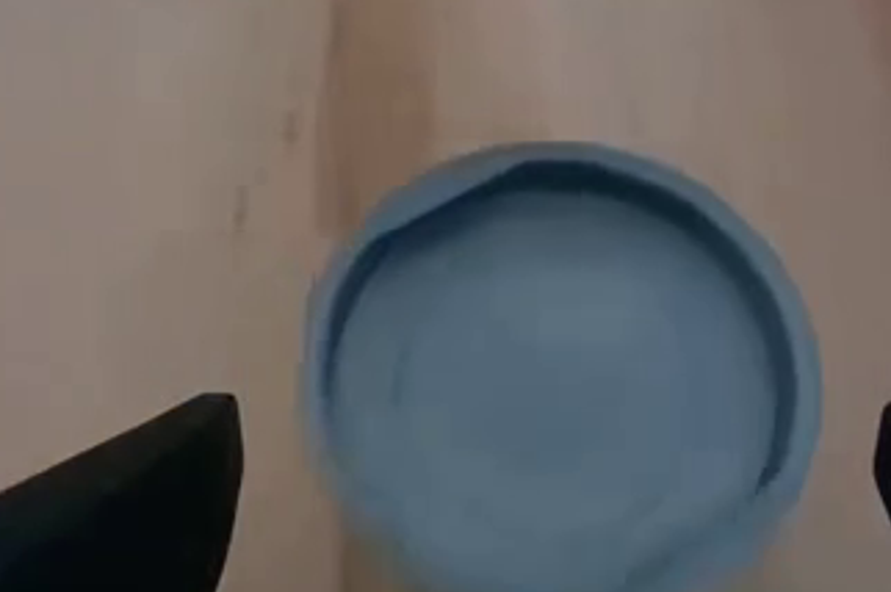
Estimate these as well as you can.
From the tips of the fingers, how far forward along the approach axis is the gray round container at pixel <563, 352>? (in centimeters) Roughly 1.5 cm ahead of the tips.
